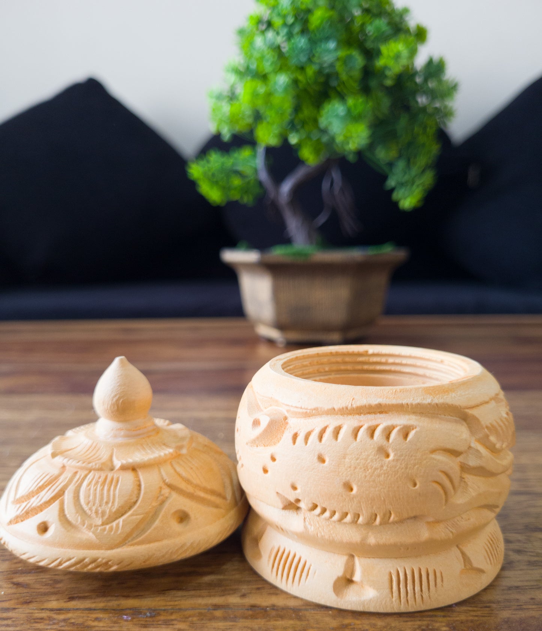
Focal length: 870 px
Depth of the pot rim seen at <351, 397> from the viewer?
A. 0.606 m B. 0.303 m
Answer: B.
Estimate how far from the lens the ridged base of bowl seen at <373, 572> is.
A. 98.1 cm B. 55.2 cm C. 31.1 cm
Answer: C.
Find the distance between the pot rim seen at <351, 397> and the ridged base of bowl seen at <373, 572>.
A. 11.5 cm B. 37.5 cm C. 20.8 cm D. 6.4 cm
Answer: D.
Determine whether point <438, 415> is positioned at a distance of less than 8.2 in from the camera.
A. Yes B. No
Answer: B.
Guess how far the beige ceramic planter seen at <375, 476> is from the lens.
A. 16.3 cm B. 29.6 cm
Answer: B.
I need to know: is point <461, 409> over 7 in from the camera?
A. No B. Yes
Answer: B.
